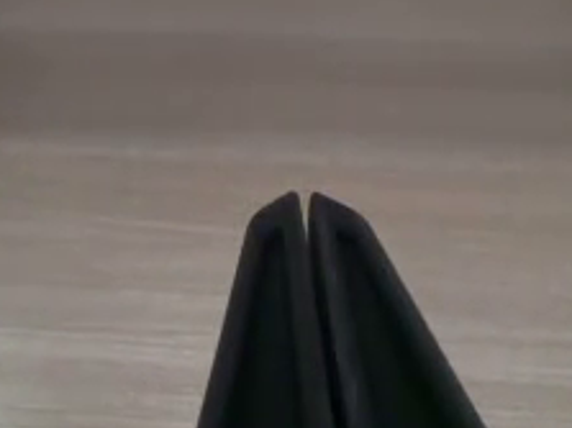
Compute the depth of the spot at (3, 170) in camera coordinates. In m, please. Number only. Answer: 0.463
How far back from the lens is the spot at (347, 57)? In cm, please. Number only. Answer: 52.7
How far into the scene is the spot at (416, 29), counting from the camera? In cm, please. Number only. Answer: 54.5
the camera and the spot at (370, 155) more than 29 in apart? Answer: No.
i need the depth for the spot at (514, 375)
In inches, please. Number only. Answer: 15.9
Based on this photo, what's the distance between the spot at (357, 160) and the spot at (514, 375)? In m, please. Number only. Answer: 0.148
